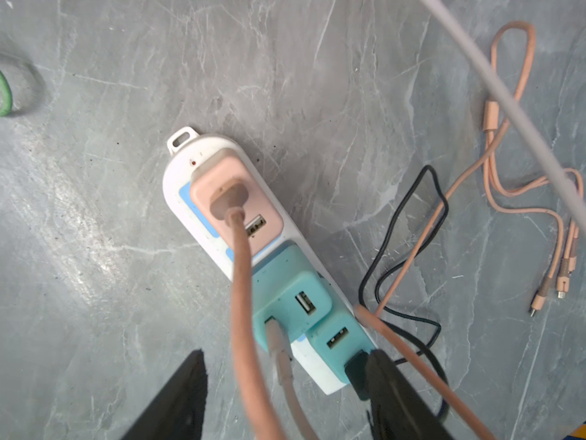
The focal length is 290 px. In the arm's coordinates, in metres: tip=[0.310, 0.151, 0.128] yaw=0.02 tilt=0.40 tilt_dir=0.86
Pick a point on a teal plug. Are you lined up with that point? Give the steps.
Teal plug: pixel (292, 296)
Spot straight below the gripper: (264, 301)
Offset right in the picture ≈ 0.013 m
Offset up in the picture ≈ 0.002 m
Picture right, in the arm's axes = (cos(yaw), sin(yaw)) = (cos(0.02), sin(0.02)) = (1.000, 0.020)
Picture up, in the arm's axes = (-sin(yaw), cos(yaw)) = (-0.020, 1.000)
Move = offset right * picture right + offset up * picture up = 0.013 * (1.000, 0.020) + 0.002 * (-0.020, 1.000) = (0.013, 0.002) m
Target = tip + move = (0.310, 0.151) + (0.013, 0.002) = (0.323, 0.153) m
Length of the move = sqrt(0.013^2 + 0.002^2) = 0.013 m
Lined up (within 0.02 m)? 0.013 < 0.02, so yes
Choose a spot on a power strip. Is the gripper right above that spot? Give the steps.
Power strip: pixel (191, 148)
Spot straight below the gripper: (264, 301)
Offset right in the picture ≈ -0.032 m
Offset up in the picture ≈ 0.065 m
Picture right, in the arm's axes = (cos(yaw), sin(yaw)) = (cos(0.02), sin(0.02)) = (1.000, 0.020)
Picture up, in the arm's axes = (-sin(yaw), cos(yaw)) = (-0.020, 1.000)
Move = offset right * picture right + offset up * picture up = -0.032 * (1.000, 0.020) + 0.065 * (-0.020, 1.000) = (-0.033, 0.064) m
Target = tip + move = (0.310, 0.151) + (-0.033, 0.064) = (0.277, 0.215) m
Length of the move = sqrt((-0.033)^2 + 0.064^2) = 0.072 m
Lined up (within 0.02 m)? 0.072 >= 0.02, so no
